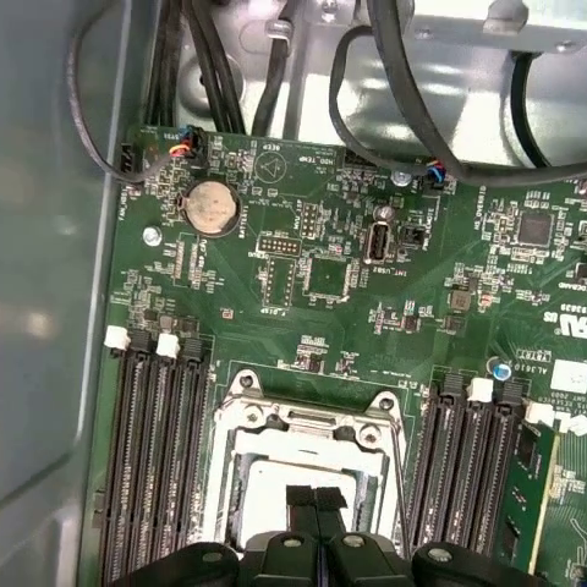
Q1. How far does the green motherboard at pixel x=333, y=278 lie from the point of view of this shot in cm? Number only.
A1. 19.0

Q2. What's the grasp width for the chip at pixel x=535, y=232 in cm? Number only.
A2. 1.1

